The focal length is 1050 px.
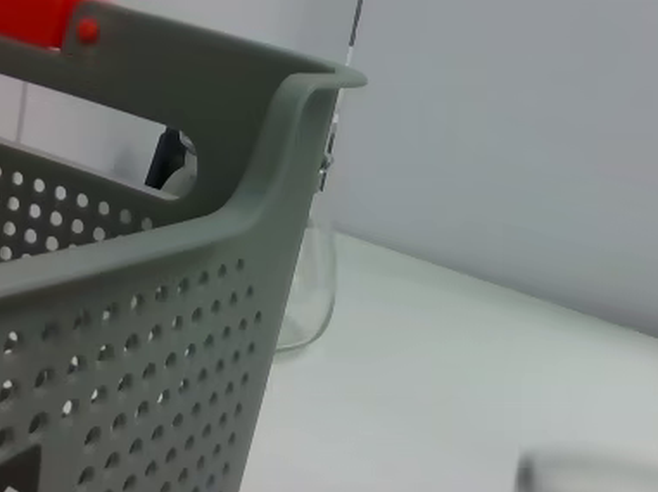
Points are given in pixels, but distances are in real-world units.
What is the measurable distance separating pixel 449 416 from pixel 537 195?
327 millimetres

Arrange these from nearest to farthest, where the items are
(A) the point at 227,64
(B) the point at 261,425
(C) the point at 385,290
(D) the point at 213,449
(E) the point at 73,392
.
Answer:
(E) the point at 73,392
(D) the point at 213,449
(A) the point at 227,64
(B) the point at 261,425
(C) the point at 385,290

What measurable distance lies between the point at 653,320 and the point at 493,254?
0.137 m

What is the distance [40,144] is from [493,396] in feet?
0.961

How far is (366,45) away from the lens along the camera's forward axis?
34.33 inches

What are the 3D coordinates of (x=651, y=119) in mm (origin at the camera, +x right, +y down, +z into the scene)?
(247, -97, 801)

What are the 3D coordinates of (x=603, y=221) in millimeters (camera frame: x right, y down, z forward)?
(217, -19, 826)

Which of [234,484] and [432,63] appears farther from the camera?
[432,63]

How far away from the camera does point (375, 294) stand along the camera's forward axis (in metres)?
0.751

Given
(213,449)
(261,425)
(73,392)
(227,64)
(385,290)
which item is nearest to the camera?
(73,392)

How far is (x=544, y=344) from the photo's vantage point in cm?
72.1

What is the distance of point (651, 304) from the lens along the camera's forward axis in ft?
2.704

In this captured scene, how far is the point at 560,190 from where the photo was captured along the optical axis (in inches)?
32.84

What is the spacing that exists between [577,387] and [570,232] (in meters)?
0.216

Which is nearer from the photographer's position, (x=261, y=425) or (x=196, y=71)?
(x=196, y=71)

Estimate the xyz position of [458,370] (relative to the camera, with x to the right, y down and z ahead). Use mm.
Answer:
(78, 75, 632)

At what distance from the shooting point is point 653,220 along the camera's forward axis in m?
0.813

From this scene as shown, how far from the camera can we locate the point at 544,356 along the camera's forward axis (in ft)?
2.283

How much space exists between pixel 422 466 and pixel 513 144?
407 mm

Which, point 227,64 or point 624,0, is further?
point 624,0

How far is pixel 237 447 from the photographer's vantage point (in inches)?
12.72

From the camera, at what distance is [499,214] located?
856 millimetres

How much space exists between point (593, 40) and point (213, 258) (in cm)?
61.2
